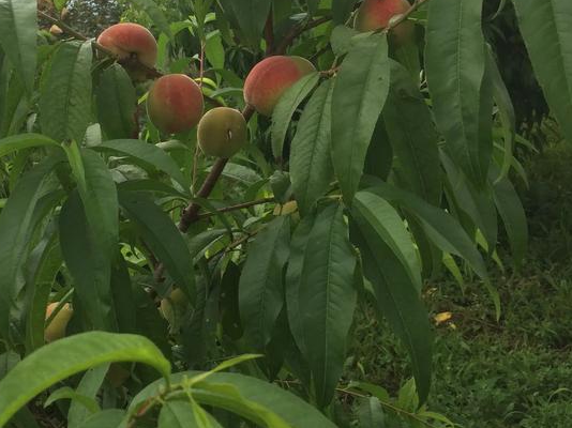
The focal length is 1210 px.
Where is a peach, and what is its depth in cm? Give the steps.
Location: (273, 80)
Opposite edges: (245, 102), (301, 57)
Span in the image = √((301 − 245)² + (102 − 57)²) = 72 px
Physical span ≈ 6.1 cm
Distance = focal length × physical span / span in the image = 1210 × 6.1 / 72 = 102.5 cm
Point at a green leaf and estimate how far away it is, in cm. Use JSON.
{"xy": [298, 422], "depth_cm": 65.2}
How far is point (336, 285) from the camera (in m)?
0.83
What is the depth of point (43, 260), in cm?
89.8
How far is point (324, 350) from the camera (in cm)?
82.2
